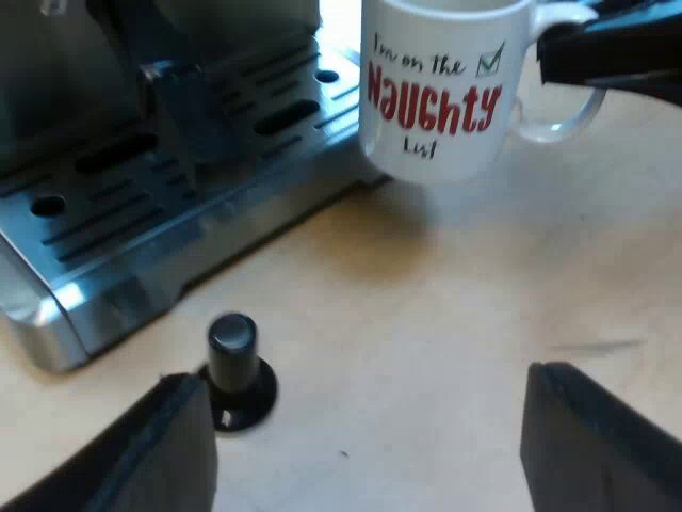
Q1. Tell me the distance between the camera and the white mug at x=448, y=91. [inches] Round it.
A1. 12 in, roughly.

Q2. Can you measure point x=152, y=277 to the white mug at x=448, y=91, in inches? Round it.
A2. Close to 7 in.

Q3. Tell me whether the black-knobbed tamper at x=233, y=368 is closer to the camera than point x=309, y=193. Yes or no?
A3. yes

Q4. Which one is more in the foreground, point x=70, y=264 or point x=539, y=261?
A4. It looks like point x=70, y=264 is nearer.

